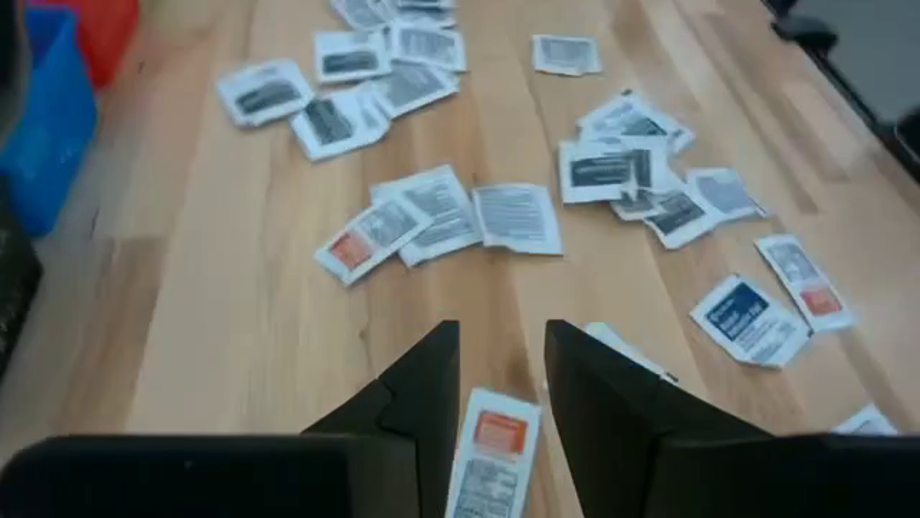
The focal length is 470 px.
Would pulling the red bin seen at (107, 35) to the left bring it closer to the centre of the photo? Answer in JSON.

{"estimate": "no"}

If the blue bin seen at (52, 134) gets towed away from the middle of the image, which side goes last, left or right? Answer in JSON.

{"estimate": "right"}

